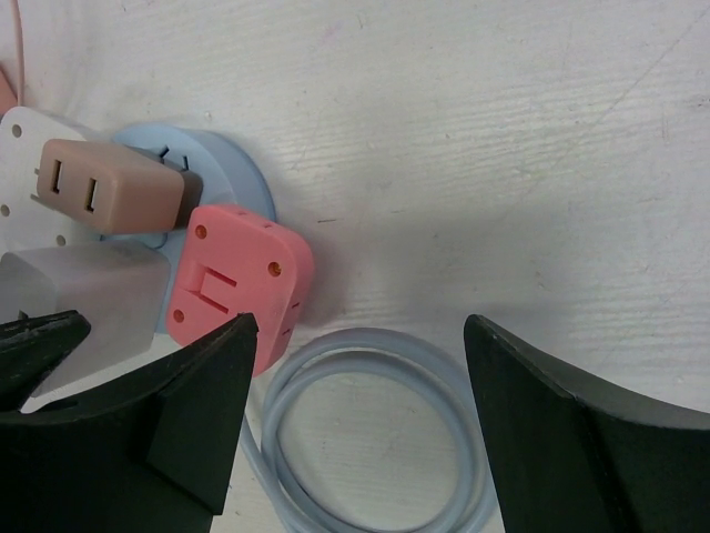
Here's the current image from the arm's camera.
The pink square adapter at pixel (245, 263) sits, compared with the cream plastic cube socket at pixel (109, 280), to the right in the photo.
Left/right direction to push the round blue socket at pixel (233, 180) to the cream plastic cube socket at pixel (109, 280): left.
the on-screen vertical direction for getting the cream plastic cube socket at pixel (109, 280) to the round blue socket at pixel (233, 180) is up
